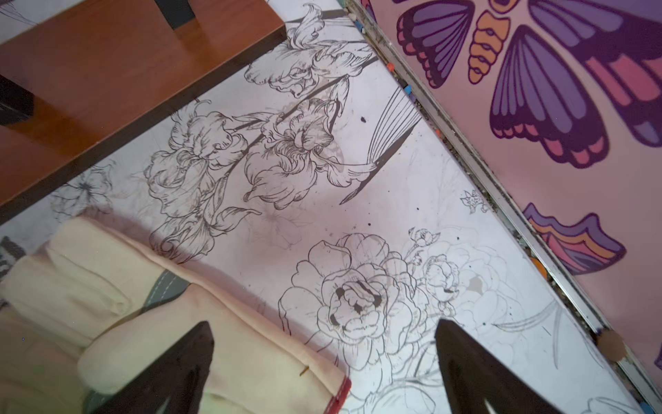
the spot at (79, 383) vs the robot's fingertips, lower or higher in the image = lower
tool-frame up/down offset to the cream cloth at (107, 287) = down by 4 cm
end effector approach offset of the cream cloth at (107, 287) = 6 cm
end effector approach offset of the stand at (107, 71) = 18 cm
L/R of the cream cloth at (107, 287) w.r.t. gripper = left
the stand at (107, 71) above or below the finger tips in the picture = above
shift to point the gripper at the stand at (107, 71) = left by 20 cm and up by 9 cm
